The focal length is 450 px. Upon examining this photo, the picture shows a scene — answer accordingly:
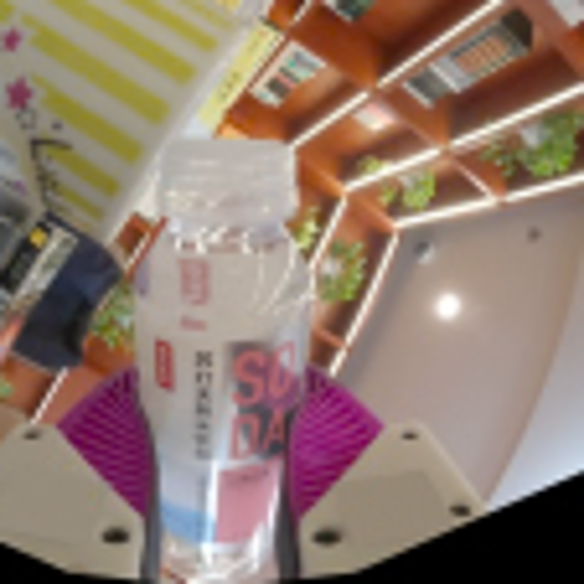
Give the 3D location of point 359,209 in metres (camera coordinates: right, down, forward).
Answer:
(0.420, -0.493, 2.741)

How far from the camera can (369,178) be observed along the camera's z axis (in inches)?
94.88

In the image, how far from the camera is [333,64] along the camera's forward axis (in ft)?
5.374

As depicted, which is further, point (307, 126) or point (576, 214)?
point (307, 126)

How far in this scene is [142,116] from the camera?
81 mm

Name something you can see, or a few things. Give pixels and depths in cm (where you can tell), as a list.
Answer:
- clear plastic bottle (214, 328)
- cup (59, 69): 7.5 cm

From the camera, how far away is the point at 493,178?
199.0 centimetres

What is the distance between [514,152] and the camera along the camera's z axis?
165.0cm

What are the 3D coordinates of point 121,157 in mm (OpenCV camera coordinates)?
(-34, -26, 84)

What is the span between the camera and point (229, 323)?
0.334 feet

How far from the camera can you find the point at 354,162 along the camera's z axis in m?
2.721

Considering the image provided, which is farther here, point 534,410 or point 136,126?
point 534,410

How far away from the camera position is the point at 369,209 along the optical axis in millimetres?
2714

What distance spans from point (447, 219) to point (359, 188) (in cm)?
61.3

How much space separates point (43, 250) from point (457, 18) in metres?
1.518

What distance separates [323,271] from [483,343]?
1018 millimetres

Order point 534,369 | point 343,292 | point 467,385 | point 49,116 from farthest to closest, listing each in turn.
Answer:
1. point 343,292
2. point 467,385
3. point 534,369
4. point 49,116

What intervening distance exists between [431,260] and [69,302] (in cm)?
217.5
